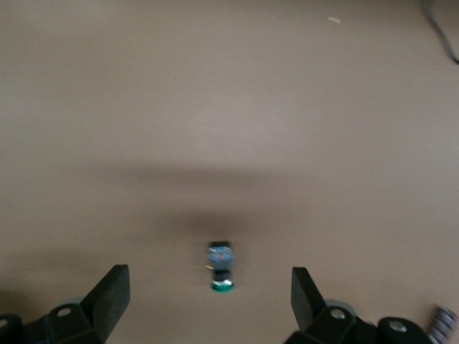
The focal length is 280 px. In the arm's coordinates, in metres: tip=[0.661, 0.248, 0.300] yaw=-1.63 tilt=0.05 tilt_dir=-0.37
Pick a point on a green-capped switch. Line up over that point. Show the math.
Green-capped switch: at (221, 266)
Spot straight below the gripper: (220, 197)
Offset right in the image ≈ 0.002 m
Offset up in the image ≈ -0.111 m
Image right, in the arm's axes = (cos(yaw), sin(yaw)) = (cos(-1.63), sin(-1.63)) = (-0.059, -0.998)
Image up, in the arm's axes = (-sin(yaw), cos(yaw)) = (0.998, -0.059)
Move = offset right × image right + offset up × image up = 0.002 × (-0.059, -0.998) + (-0.111) × (0.998, -0.059) = (-0.111, 0.005) m
Goal = tip + move = (0.661, 0.248) + (-0.111, 0.005) = (0.550, 0.253) m
Distance to move = √((-0.111)² + 0.005²) = 0.111 m
Already lined up (within 0.02 m)? 0.111 ≥ 0.02, so no
